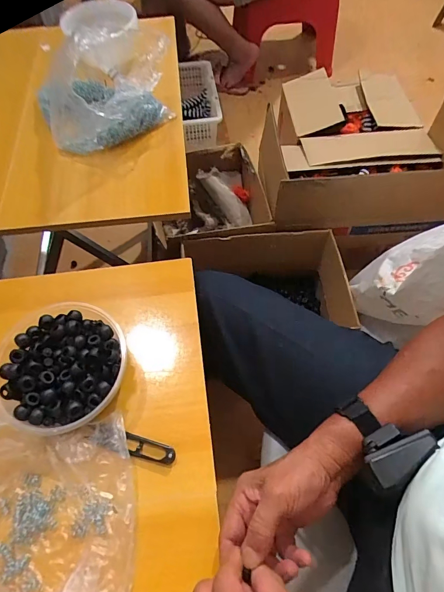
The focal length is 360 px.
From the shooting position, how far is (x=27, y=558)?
345mm

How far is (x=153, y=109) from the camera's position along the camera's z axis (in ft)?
2.094

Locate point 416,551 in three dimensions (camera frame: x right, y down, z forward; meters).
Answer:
(0.145, 0.190, 0.268)

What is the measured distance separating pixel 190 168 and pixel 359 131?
1.706ft

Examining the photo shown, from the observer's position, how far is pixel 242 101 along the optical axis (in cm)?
153.5

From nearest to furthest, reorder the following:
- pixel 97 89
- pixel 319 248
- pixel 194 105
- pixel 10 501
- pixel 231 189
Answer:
pixel 10 501, pixel 97 89, pixel 319 248, pixel 231 189, pixel 194 105

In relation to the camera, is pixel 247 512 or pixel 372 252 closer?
pixel 247 512

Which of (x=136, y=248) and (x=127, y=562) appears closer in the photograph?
(x=127, y=562)

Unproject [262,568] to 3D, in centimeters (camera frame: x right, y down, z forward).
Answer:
(3.4, 22.6, 29.7)

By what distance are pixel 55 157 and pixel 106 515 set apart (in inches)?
21.76

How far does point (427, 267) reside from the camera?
52.6cm

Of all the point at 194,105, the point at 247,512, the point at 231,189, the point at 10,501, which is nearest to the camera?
the point at 247,512

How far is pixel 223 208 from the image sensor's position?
1013 mm

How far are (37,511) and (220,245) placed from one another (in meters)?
0.652

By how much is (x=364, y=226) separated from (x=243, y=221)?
317mm

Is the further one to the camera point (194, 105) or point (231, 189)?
point (194, 105)

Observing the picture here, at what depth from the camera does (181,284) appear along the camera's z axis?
19.40 inches

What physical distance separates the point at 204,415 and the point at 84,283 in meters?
0.241

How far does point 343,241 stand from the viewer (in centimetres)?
95.9

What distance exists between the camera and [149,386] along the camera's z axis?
0.430 m

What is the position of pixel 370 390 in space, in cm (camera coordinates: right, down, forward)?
(15.2, 9.6, 37.1)

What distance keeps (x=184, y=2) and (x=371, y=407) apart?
1.459 meters

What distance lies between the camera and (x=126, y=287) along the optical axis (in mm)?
493
